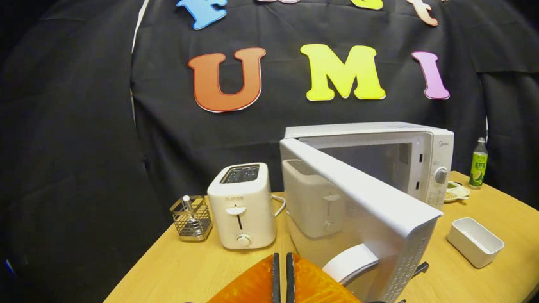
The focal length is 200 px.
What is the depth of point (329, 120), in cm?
78.4
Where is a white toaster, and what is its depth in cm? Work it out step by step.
Location: (241, 205)
Edge pixels: (212, 213), (271, 202)
Size in pixels = sqrt((271 - 212)**2 + (213 - 202)**2) = 60 px
Real size ~ 11.8 cm
Distance = focal length * real size / size in pixels = 200 * 11.8 / 60 = 39.3 cm
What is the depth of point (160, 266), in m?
0.323
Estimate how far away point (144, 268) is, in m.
0.303
